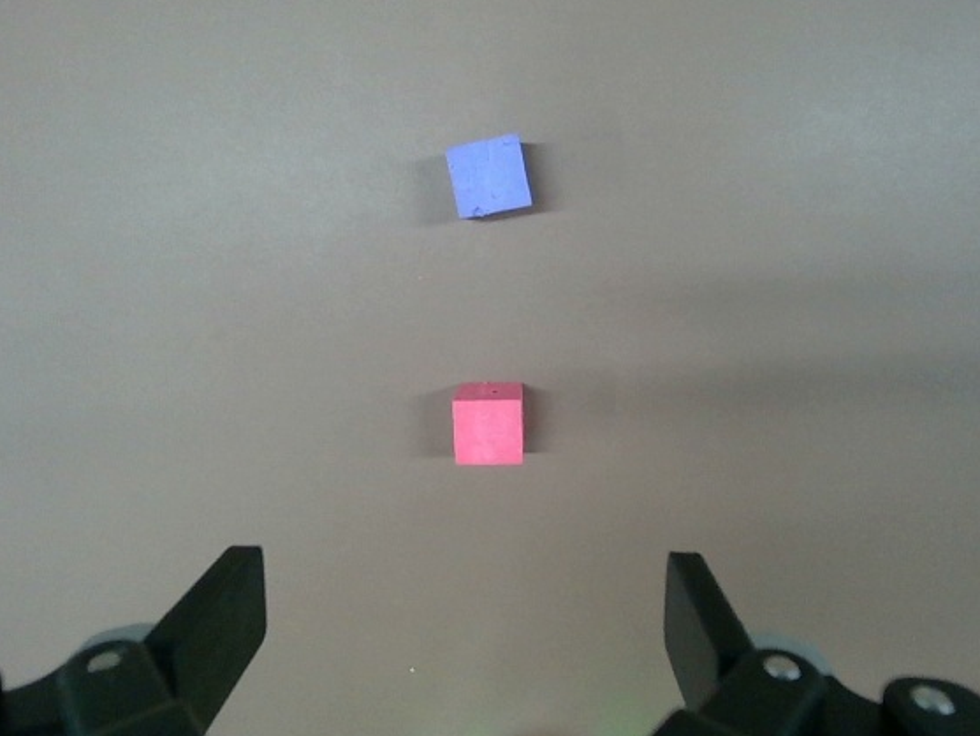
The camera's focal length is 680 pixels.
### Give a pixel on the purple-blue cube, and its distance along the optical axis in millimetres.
(488, 176), 560 mm

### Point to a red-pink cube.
(488, 426)

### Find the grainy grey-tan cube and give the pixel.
No grainy grey-tan cube visible.

